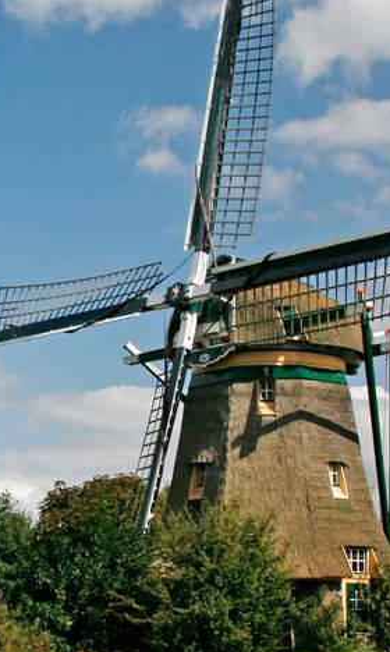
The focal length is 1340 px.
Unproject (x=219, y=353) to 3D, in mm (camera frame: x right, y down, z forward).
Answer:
(621, 692, 34158)

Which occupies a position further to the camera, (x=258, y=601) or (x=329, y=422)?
(x=329, y=422)

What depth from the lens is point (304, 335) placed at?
114ft

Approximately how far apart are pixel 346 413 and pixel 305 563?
4693mm

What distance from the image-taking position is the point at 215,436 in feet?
116

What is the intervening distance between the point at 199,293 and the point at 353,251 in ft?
14.9

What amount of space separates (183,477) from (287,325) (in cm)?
522

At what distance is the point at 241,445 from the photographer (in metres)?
34.8

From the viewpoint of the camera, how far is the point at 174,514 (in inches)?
1315

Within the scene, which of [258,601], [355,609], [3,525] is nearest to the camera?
[258,601]

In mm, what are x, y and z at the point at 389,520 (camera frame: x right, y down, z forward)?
(5176, 5169, 35309)

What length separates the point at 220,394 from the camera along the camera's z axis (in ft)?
116

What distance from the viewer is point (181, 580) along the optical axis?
1115 inches

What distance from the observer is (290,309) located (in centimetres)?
3466

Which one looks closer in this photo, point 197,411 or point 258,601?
point 258,601

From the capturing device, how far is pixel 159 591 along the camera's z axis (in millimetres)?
28374

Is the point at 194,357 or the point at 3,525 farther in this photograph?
the point at 3,525

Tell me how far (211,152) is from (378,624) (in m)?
13.3

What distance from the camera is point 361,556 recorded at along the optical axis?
3429cm

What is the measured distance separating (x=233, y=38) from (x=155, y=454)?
11706 mm

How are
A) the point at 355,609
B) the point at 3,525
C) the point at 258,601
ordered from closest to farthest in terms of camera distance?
1. the point at 258,601
2. the point at 355,609
3. the point at 3,525

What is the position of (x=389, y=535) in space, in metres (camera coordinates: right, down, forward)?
(5.20, 5.60, 35.44)

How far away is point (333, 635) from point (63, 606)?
6.70 meters
